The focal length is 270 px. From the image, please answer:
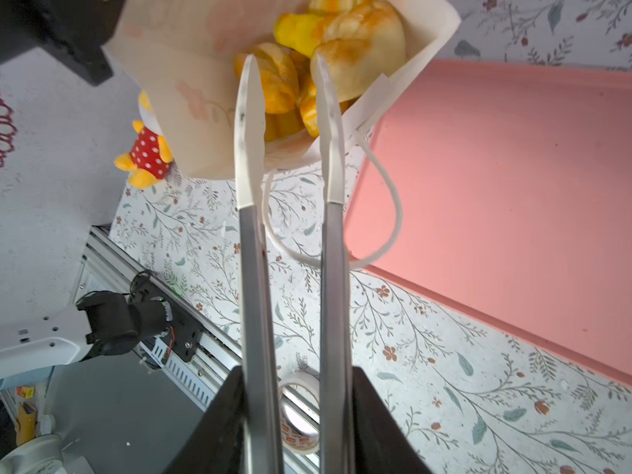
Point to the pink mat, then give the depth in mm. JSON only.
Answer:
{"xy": [516, 185], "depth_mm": 313}

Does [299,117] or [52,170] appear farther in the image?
[52,170]

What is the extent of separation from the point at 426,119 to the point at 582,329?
0.270m

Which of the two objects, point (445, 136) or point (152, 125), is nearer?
point (445, 136)

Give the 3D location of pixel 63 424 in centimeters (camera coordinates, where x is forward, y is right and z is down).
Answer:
(60.3, -60.8, 42.0)

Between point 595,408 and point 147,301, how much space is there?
2.004 feet

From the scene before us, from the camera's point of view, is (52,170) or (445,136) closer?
(445,136)

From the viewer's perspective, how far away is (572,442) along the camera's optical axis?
0.289 meters

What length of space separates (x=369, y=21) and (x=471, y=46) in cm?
22.8

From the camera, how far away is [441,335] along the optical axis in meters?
0.335

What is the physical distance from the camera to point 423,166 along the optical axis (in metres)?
0.348

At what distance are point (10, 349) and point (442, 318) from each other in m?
0.500

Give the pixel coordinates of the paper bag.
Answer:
[185, 81]

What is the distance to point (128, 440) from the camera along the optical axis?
0.520 meters

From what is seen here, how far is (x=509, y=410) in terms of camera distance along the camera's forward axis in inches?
12.14

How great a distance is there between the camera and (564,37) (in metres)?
0.307

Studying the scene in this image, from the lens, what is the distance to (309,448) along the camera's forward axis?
36.9cm

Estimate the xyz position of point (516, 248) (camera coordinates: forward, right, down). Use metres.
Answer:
(0.310, 0.222, 0.012)

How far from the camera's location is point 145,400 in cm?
50.9
